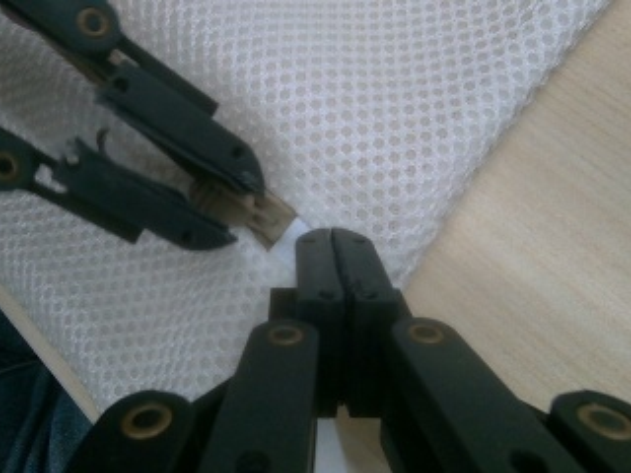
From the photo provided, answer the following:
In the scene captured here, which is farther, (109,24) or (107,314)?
(107,314)

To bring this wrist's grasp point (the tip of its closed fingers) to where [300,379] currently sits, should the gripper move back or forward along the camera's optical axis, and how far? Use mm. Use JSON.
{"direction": "back", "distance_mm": 55}

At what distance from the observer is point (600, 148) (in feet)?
0.36

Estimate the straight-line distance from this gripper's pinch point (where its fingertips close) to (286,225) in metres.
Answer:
0.02

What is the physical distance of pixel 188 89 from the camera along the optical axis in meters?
0.10

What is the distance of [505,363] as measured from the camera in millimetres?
107

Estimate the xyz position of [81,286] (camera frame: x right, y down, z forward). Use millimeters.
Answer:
(-70, 15, 123)

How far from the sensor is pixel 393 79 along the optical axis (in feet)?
0.40

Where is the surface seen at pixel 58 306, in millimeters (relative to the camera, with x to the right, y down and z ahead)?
(-77, 21, 123)

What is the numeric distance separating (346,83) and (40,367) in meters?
0.21

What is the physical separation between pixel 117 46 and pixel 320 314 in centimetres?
6.7

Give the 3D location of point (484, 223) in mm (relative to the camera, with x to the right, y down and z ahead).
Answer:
(42, -3, 111)

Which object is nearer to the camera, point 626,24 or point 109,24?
point 109,24

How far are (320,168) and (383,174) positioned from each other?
1.7 cm

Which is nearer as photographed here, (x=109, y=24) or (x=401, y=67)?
(x=109, y=24)

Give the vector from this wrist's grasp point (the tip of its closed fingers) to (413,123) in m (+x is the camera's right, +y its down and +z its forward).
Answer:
(0.024, -0.039, 0.003)

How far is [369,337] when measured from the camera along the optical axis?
7.2 cm

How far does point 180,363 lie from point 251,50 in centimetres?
9.1

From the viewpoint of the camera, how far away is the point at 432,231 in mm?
110

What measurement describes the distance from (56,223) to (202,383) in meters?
0.07

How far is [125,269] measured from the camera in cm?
12.2

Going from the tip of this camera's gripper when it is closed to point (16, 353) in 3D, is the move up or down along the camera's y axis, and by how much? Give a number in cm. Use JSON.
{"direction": "down", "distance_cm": 5.3}

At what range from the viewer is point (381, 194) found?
0.369 ft

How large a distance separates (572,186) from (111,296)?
5.02 inches

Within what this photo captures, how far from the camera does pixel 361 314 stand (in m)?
0.07
